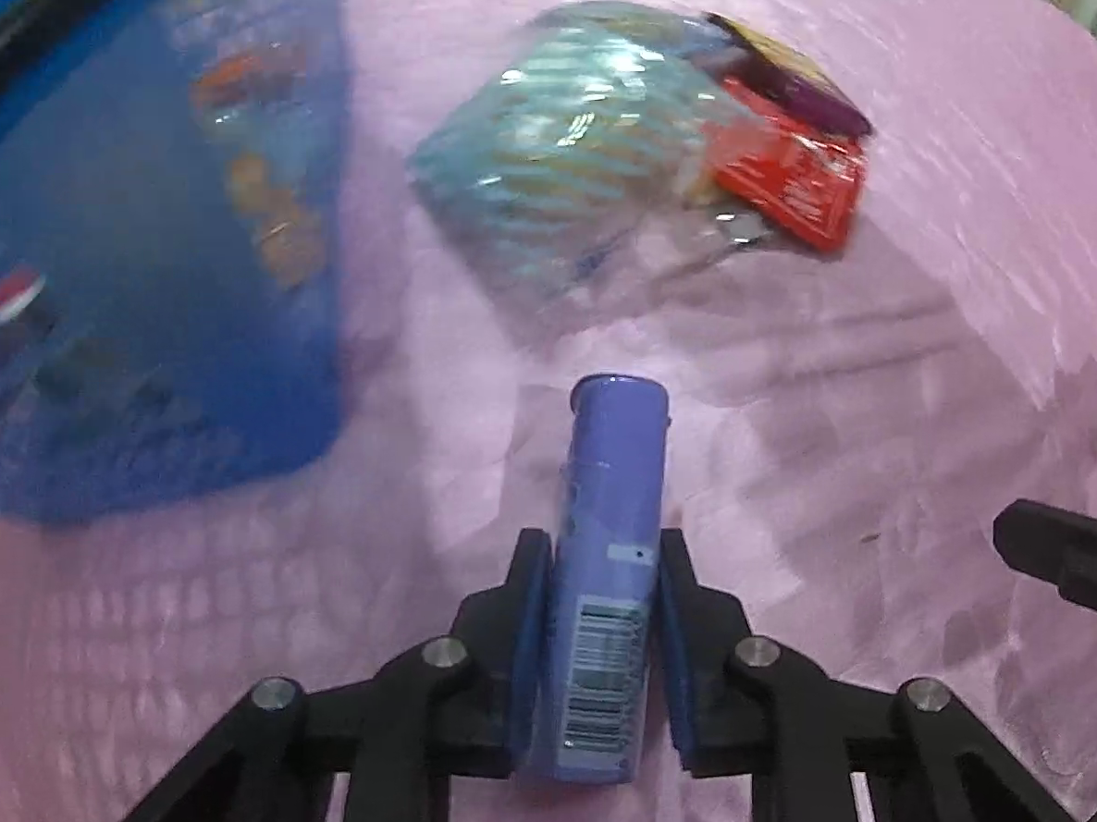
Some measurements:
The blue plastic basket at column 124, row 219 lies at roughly 5.9 cm from the camera.
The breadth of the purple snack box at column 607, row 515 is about 1.8 cm.
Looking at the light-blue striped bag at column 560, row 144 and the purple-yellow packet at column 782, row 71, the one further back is the purple-yellow packet.
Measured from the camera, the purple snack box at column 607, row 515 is 9.7 cm away.
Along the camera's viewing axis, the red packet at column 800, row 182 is 16.1 cm out.
